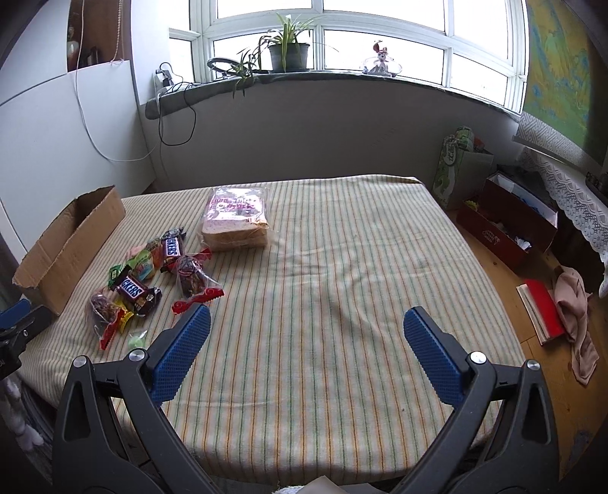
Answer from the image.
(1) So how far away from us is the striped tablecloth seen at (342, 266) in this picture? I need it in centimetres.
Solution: 25.2 cm.
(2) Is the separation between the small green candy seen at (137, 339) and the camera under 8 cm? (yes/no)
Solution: No.
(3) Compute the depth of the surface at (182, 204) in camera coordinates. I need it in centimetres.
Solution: 37.2 cm.
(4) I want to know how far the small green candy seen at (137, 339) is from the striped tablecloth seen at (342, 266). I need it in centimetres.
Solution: 23.6 cm.
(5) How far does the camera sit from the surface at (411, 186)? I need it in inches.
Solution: 15.2 in.
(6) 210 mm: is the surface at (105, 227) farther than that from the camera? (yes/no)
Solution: Yes.
